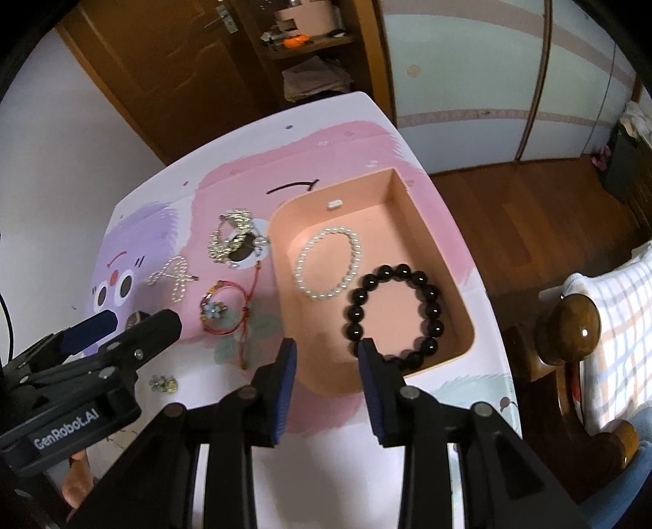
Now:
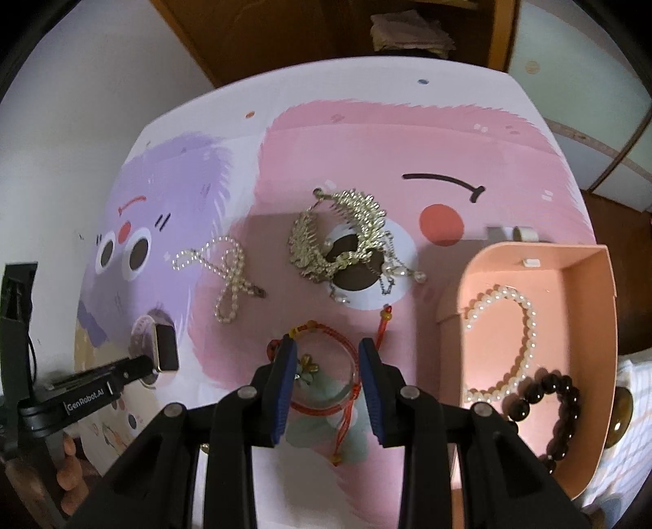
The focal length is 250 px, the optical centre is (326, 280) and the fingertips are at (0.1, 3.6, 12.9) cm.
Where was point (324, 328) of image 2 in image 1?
[226, 283]
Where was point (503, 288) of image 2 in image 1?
[328, 228]
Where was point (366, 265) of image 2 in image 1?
[245, 244]
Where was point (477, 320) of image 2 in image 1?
[309, 253]
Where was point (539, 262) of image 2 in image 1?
[340, 201]
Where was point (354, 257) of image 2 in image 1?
[236, 242]
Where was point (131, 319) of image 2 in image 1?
[122, 326]
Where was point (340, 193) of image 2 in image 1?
[230, 213]
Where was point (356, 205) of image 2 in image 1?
[236, 215]
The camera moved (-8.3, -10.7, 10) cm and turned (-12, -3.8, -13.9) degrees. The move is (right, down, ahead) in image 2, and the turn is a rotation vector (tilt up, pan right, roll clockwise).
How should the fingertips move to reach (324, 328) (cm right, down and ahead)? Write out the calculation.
Same point in image 1: (226, 283)
Lens distortion: small
With the camera's turn undone = (226, 283) rotated by (12, 3.8, 13.9) degrees = (251, 209)
Shift in y = 209 - 328 = -119 px
Pixels from centre = 209 - 280 = -71 px
Depth = (focal length * move down - pixels from centre * move ahead) / shift = (250 * (-10.7) - (-71) * 10) / (-119) = (-2675 - (-710)) / (-119) = -1965 / (-119) = 16.5 cm
Right of the camera = (x - centre x) * depth / focal length = (324 - 326) * 16.5 / 250 = -0.1 cm
Down from the camera = (y - centre y) * depth / focal length = (328 - 280) * 16.5 / 250 = 3.2 cm
Offset = (right, down, depth) - fingertips = (-0.1, 3.2, 16.5) - (0.1, 3.6, 12.9) = (-0.2, -0.4, 3.6) cm
Between the fingers? no
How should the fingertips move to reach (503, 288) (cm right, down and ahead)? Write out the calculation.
Same point in image 1: (328, 228)
Lens distortion: too large to triangulate
Estimated depth ~ 13.8 cm
Right of the camera ~ 12.0 cm
Down from the camera ~ 0.6 cm
Offset = (right, down, depth) - fingertips = (12.0, 0.6, 13.8) - (0.1, 3.6, 12.9) = (11.9, -3.0, 0.9) cm
Between the fingers? no
